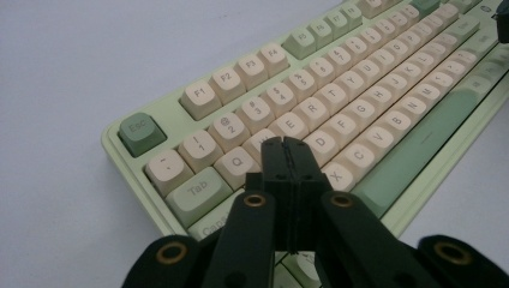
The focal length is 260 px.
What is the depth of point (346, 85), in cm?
16.6
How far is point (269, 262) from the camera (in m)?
0.051
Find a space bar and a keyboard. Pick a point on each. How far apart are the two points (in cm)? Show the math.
Space bar: at (382, 185), depth: about 13.1 cm
Keyboard: at (378, 83), depth: about 17.4 cm
Offset in the image plane: about 6.4 cm
Depth offset = 17.4 - 13.1 = 4.3 cm
Distance = sqrt(offset in the image plane^2 + depth offset^2) = sqrt(6.4^2 + 4.3^2) = 7.7 cm
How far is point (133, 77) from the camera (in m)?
0.207
